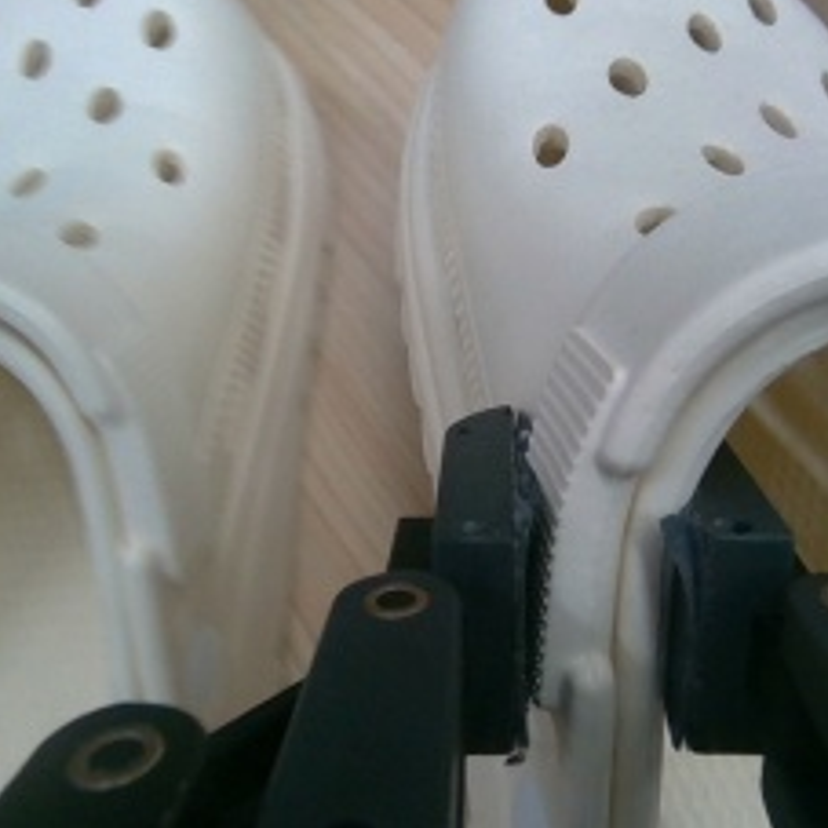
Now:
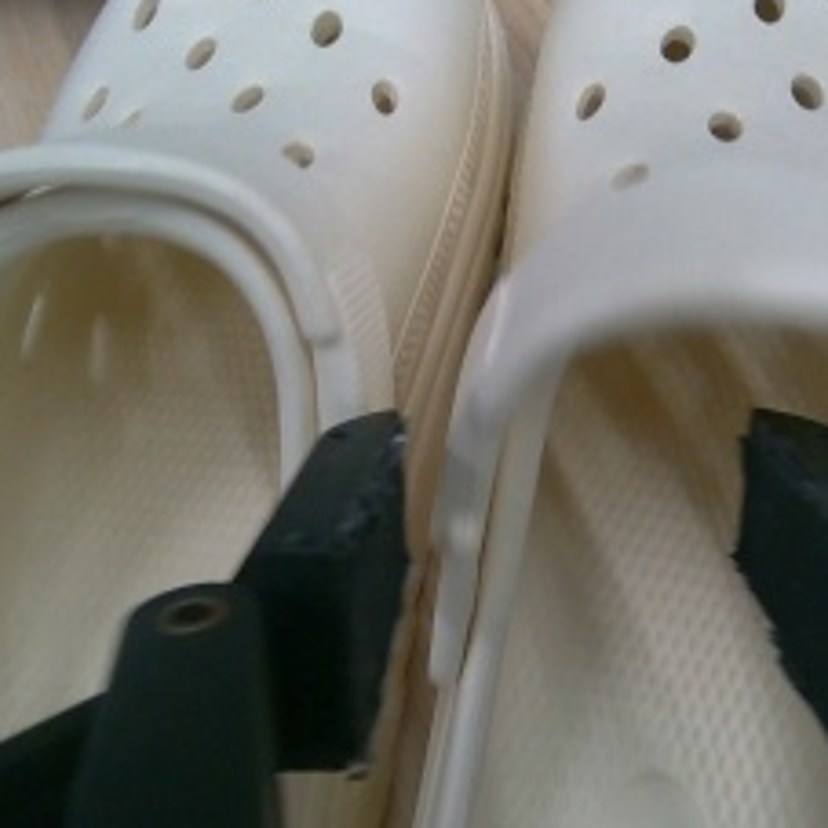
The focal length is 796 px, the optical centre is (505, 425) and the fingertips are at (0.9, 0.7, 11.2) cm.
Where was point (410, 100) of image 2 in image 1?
[197, 166]
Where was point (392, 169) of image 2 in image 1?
[183, 238]
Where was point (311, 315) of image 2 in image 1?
[87, 396]
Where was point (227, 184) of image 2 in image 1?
out of view
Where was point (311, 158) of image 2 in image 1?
[95, 238]
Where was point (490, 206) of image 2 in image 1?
[310, 258]
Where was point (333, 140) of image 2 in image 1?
[118, 216]
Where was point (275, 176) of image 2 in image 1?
[48, 264]
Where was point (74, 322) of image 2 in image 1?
out of view
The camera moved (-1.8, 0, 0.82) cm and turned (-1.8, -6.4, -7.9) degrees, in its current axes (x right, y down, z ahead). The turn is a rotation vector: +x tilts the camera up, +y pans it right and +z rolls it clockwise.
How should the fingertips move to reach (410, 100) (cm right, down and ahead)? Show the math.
In image 1: (197, 166)
Lens distortion: small
With the camera's turn undone = (197, 166) rotated by (1.8, 6.4, 7.9) degrees = (331, 114)
Parallax in x = 331 − 410 = -79 px
Pixels from centre = 331 − 505 = -174 px
Depth = (focal length × move right − pixels from centre × move ahead) / parallax = (796 × (-1.8) − (-174) × 0.82) / (-79) = (-1432.8 − (-142.68)) / (-79) = -1290.12 / (-79) = 16.3 cm
Right of the camera = (x − centre x) × depth / focal length = (410 − 505) × 16.3 / 796 = -1.9 cm
Down from the camera = (y − centre y) × depth / focal length = (100 − 425) × 16.3 / 796 = -6.7 cm
Offset = (right, down, depth) − fingertips = (-1.9, -6.7, 16.3) − (0.9, 0.7, 11.2) = (-2.8, -7.4, 5.1) cm
Would closing now pinch that exact spot? no
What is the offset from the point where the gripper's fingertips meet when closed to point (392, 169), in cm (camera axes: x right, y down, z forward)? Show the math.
In image 1: (183, 238)
Lens distortion: small
With the camera's turn undone = (183, 238) rotated by (1.8, 6.4, 7.9) degrees = (309, 183)
Parallax in x = 309 − 392 = -83 px
Pixels from centre = 309 − 505 = -196 px
Depth = (focal length × move right − pixels from centre × move ahead) / parallax = (796 × (-1.8) − (-196) × 0.82) / (-83) = (-1432.8 − (-160.72)) / (-83) = -1272.08 / (-83) = 15.3 cm
Right of the camera = (x − centre x) × depth / focal length = (392 − 505) × 15.3 / 796 = -2.2 cm
Down from the camera = (y − centre y) × depth / focal length = (169 − 425) × 15.3 / 796 = -4.9 cm
Offset = (right, down, depth) − fingertips = (-2.2, -4.9, 15.3) − (0.9, 0.7, 11.2) = (-3.1, -5.6, 4.1) cm
Would closing now pinch that exact spot? no
